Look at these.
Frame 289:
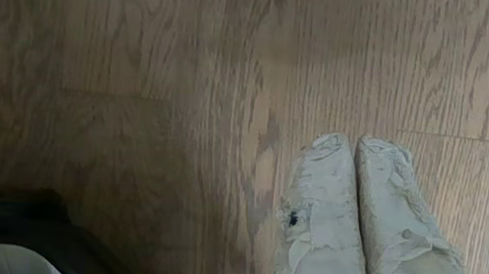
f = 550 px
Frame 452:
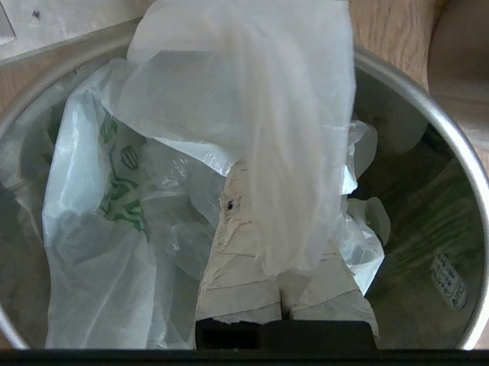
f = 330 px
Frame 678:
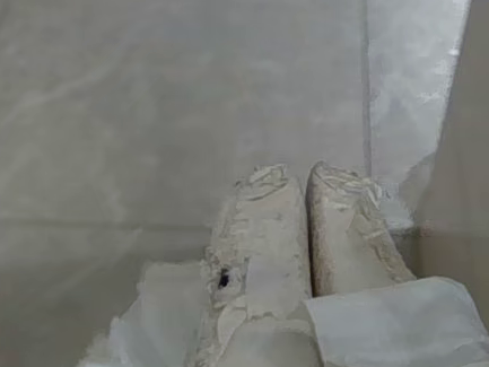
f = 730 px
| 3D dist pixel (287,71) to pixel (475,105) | 21.2 inches |
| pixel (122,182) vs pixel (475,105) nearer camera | pixel (475,105) |
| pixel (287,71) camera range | 44.9 inches |
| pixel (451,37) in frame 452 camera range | 13.0 inches |
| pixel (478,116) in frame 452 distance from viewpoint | 13.0 inches |
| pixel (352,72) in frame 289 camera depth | 24.3 inches |
